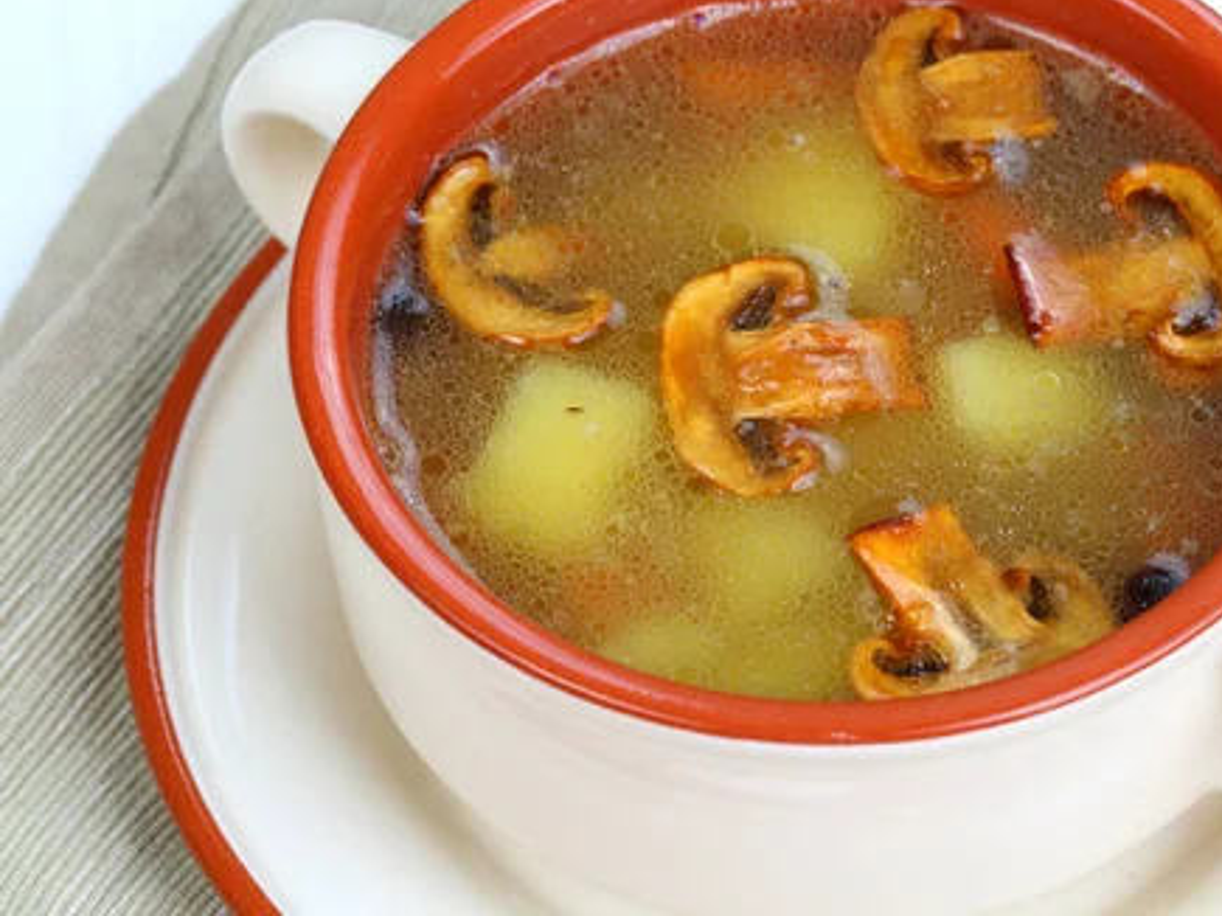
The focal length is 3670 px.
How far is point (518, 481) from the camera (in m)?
0.418
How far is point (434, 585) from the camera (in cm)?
39.3
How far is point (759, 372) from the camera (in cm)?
42.2
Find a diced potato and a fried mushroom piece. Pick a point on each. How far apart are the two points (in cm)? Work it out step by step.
Diced potato: at (560, 459), depth ≈ 41.9 cm
Fried mushroom piece: at (1158, 273), depth ≈ 43.2 cm
Gap in the image plane ≈ 7.3 cm
Depth gap = 43.2 − 41.9 = 1.3 cm
Distance = √(gap in the image plane² + depth gap²) = √(7.3² + 1.3²) = 7.4 cm
